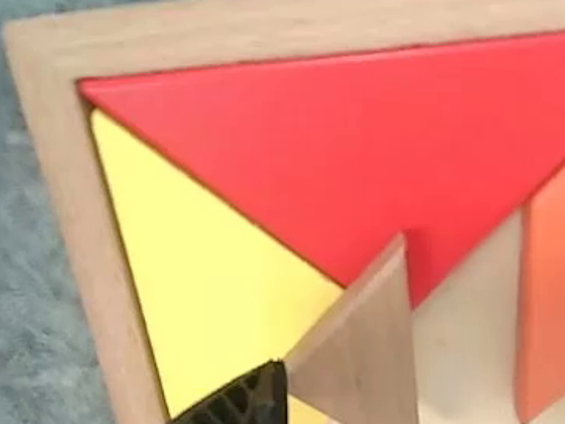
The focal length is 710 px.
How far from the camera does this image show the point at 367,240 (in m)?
0.131

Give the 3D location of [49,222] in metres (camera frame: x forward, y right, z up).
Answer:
(0.145, -0.046, -0.002)

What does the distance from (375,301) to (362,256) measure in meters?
0.012

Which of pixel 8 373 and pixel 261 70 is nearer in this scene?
pixel 261 70

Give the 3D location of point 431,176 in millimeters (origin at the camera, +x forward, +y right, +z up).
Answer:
(125, 26, 6)

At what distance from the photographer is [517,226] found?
0.431 feet

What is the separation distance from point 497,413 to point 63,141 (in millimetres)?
105

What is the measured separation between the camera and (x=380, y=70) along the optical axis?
0.119 metres

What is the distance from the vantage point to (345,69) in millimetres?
119

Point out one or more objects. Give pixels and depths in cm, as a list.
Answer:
- square wooden tray (361, 11): 11.6 cm
- yellow triangle (197, 284): 14.0 cm
- red triangle (408, 136): 12.3 cm
- small wood-coloured triangle (369, 370): 12.7 cm

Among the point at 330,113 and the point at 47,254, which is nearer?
the point at 330,113

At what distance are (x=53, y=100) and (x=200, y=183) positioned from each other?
0.028 metres

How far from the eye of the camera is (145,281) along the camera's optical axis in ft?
0.461

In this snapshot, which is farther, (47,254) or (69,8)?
(47,254)

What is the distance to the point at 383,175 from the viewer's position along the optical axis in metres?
0.126

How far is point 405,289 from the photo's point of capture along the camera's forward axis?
12.4cm

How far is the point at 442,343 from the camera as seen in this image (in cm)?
14.4

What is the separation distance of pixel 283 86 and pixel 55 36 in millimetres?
38
